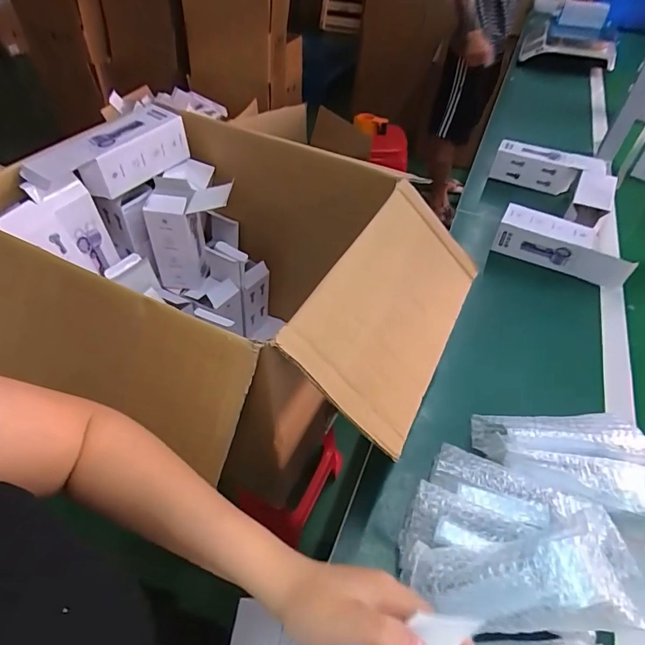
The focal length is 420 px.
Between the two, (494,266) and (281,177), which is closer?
(281,177)

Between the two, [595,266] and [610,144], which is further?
[610,144]

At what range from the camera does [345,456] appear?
131.8 cm

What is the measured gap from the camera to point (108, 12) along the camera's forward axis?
6.737 feet

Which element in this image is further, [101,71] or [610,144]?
[101,71]

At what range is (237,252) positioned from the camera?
76.0 centimetres

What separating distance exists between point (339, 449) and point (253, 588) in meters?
1.085

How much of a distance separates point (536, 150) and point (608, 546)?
942 millimetres

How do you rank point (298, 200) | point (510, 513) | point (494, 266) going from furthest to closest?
point (494, 266), point (298, 200), point (510, 513)

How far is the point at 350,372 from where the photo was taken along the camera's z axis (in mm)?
440

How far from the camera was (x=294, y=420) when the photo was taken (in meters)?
0.522

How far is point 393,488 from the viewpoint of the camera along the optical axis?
0.528m

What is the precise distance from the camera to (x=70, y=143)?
62.3 cm

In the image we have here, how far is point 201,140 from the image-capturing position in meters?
0.742

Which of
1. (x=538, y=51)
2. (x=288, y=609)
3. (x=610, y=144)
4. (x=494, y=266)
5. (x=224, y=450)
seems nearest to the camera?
(x=288, y=609)

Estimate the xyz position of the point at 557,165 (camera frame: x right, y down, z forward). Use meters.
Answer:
(0.569, -0.380, 1.018)

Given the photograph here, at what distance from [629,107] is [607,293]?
0.690 m

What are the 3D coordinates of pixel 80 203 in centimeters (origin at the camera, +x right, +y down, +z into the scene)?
(-36.4, -18.0, 63.5)

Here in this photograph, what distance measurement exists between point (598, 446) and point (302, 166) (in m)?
0.564

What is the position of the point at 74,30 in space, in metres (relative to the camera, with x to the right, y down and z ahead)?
(-1.252, -1.471, 2.123)

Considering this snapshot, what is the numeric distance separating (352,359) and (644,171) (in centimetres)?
120.2

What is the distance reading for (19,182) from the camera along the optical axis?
59.2 cm

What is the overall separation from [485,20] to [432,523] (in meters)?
1.910
